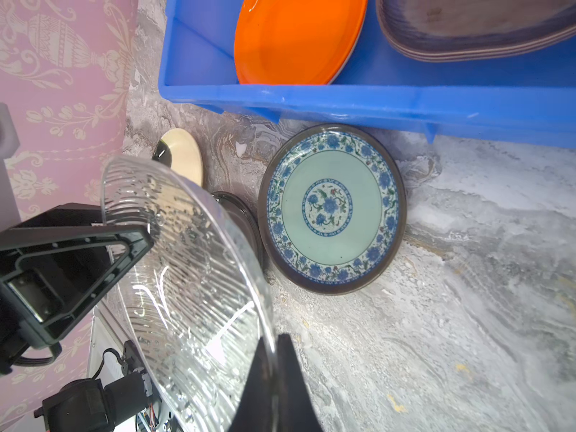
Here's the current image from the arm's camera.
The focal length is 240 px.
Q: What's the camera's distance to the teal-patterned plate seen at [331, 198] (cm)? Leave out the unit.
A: 24.2
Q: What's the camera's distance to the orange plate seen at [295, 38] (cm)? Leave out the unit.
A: 25.1
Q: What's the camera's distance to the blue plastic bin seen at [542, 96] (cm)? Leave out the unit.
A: 9.0
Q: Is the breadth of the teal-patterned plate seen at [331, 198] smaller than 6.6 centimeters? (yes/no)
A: no
